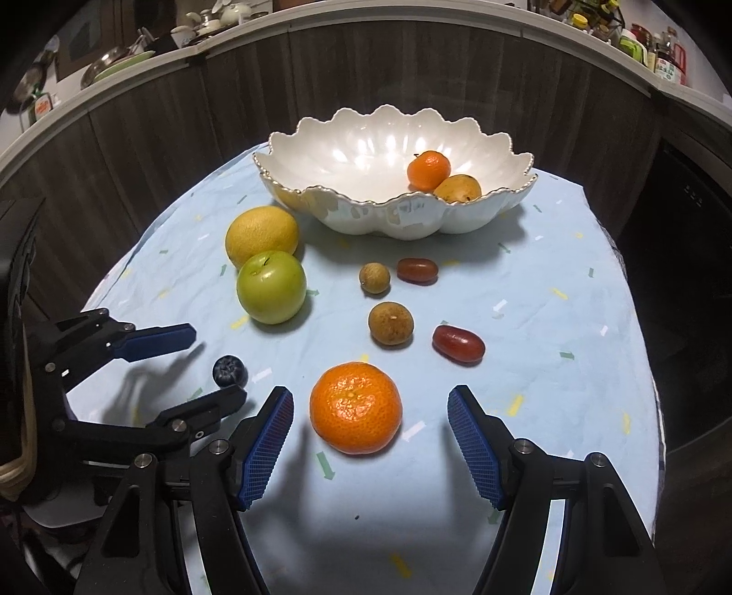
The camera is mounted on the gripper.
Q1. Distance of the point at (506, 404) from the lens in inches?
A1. about 5.8 in

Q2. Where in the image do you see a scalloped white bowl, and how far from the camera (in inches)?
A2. (320, 137), 12.2 in

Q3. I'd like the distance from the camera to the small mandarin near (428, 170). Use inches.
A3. about 9.9 in

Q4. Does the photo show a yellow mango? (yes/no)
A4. yes

